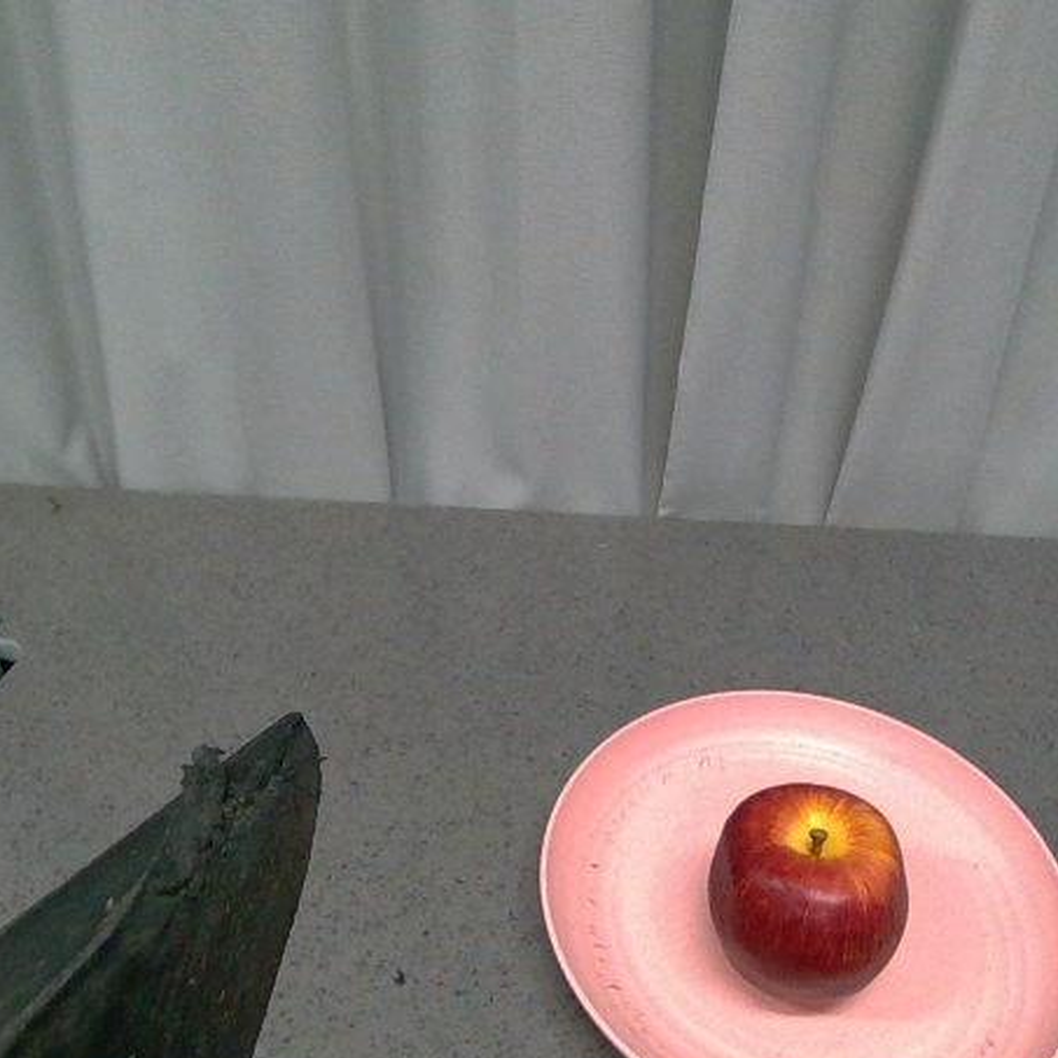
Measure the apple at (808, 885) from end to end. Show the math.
True span ≈ 8.2 cm
Edges: (808, 783), (808, 1003)
Span in pixels = 1003 − 783 = 220 px
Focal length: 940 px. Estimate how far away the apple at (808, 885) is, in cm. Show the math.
Distance from the camera = focal length × true span / span in pixels = 940 × 8.2 / 220 = 35.0 cm
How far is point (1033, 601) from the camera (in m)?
0.642
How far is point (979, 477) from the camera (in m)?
0.690
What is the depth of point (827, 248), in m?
0.601
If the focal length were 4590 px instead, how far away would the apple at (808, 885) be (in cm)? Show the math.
Distance from the camera = focal length × true span / span in pixels = 4590 × 8.2 / 220 = 171.1 cm
